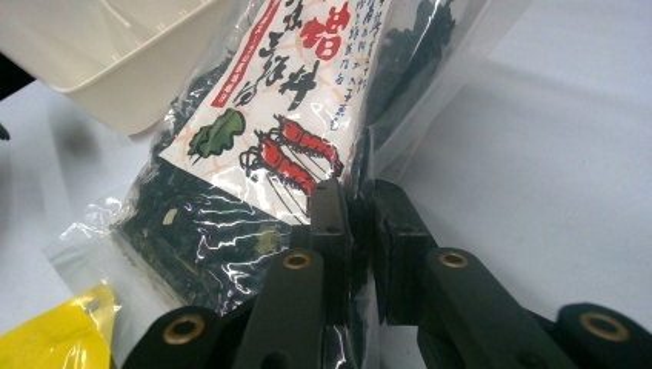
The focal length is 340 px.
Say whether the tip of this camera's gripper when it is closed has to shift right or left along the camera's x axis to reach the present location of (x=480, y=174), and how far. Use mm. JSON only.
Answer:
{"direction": "right", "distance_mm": 57}

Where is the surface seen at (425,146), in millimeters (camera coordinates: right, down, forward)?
(47, -18, 159)

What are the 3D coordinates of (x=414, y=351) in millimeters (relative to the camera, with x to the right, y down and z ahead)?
(29, 55, 109)

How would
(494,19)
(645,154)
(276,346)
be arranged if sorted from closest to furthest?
(276,346), (645,154), (494,19)

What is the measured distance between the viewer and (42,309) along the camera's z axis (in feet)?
0.571

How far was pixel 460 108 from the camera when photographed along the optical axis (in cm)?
16.6

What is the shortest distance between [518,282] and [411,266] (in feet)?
0.203

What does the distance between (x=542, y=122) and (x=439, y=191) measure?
0.185 ft

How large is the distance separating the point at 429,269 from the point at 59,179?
0.282 m

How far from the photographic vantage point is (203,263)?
0.108 metres

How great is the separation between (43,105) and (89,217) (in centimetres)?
21.2

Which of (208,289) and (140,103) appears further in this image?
(140,103)

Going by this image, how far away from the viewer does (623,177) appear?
4.81 inches

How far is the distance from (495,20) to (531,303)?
15.8cm

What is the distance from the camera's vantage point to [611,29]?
165mm

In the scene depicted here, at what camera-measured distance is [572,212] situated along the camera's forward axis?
0.121 meters

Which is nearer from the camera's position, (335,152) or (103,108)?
(335,152)

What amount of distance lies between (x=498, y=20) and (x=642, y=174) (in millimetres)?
114

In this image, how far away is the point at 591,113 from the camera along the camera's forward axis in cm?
14.2

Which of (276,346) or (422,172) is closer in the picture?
(276,346)

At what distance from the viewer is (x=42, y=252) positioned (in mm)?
201

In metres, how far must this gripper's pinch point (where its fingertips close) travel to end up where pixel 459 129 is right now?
0.078

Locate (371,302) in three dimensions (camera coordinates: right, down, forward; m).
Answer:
(0.011, 0.029, 0.083)

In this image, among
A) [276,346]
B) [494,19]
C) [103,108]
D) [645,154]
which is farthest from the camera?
[103,108]

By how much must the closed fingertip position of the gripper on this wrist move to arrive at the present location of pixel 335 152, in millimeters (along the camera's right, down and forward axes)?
(-5, -17, 0)

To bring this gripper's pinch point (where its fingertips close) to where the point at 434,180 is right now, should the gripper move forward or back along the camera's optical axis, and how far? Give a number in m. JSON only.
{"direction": "forward", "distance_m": 0.034}

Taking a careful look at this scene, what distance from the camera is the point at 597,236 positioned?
114 mm
